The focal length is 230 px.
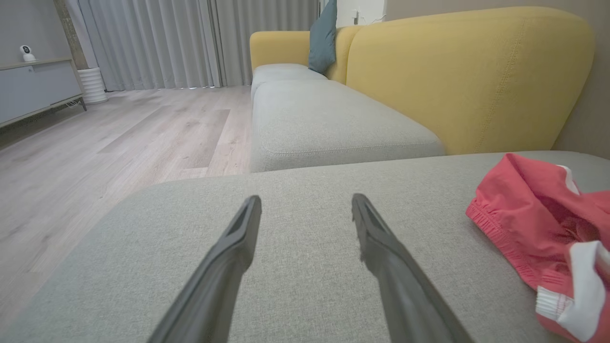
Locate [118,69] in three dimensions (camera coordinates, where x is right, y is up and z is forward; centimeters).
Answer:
(-255.9, 154.8, 307.8)

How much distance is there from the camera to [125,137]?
1.62 m

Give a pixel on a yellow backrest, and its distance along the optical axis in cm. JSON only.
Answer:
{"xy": [467, 72], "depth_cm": 63.6}

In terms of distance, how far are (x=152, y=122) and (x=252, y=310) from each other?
2224 millimetres

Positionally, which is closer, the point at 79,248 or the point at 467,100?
the point at 79,248

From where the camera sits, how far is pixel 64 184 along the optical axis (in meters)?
1.09

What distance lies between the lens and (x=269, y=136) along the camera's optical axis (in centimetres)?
67.3

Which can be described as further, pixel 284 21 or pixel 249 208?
pixel 284 21

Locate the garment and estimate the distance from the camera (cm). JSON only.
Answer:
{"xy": [539, 215], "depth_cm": 20.8}

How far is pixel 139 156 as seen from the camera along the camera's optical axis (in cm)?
135.4

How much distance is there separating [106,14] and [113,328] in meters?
4.13

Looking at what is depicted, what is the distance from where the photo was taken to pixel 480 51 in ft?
1.95

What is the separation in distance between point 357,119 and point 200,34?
10.900 feet

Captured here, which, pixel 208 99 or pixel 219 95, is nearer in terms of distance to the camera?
pixel 208 99

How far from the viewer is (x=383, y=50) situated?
107.2 centimetres

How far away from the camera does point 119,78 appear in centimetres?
313.4

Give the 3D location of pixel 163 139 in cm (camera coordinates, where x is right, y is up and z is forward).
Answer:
(-98.1, 29.7, 159.6)

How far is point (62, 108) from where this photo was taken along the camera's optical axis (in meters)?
2.36

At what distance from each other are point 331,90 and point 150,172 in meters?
1.02
